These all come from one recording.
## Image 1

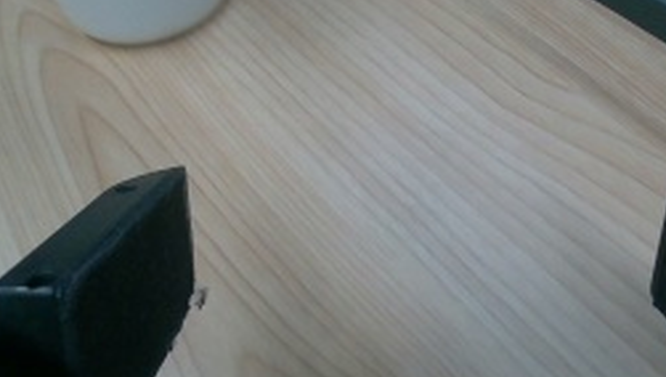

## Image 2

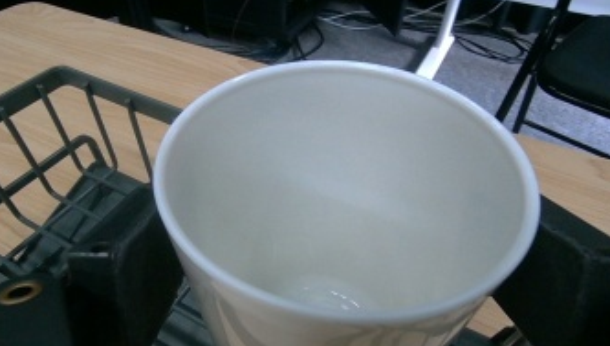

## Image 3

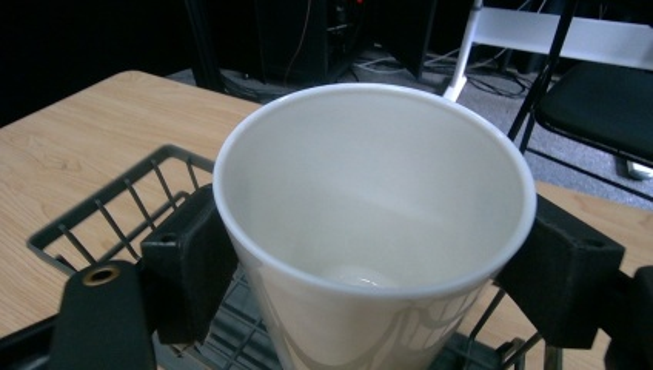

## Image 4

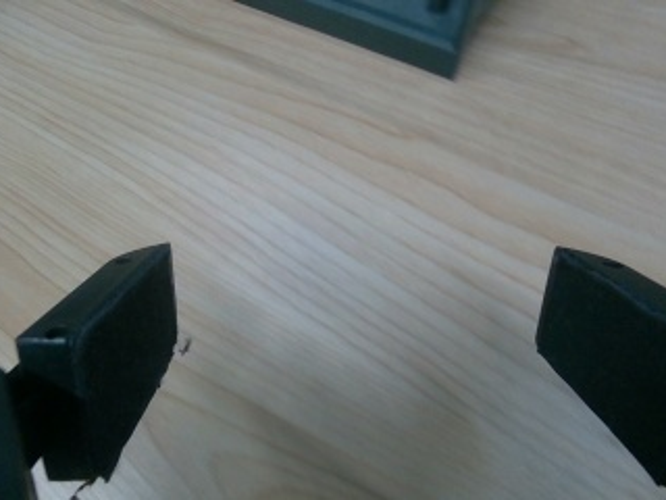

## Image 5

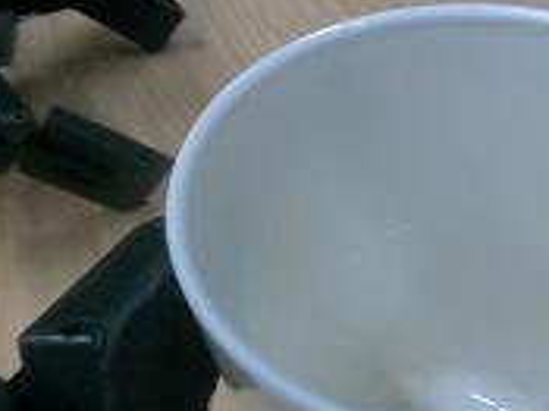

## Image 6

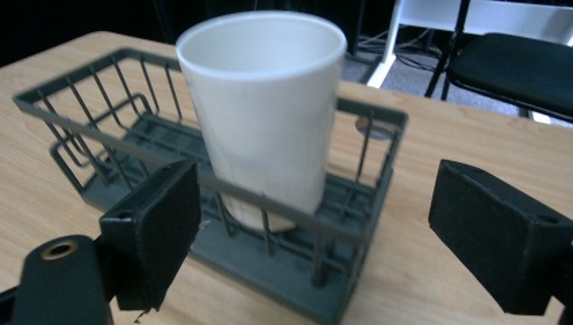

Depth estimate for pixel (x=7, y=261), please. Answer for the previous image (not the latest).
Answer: 23 cm
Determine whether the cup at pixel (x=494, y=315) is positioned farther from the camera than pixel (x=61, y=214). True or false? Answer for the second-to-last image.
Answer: False
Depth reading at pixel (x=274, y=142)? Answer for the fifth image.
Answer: 9 cm
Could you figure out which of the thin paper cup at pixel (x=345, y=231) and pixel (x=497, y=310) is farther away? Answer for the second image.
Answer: Pixel (x=497, y=310)
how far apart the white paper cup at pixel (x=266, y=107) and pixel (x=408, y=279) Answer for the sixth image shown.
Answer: 16 cm
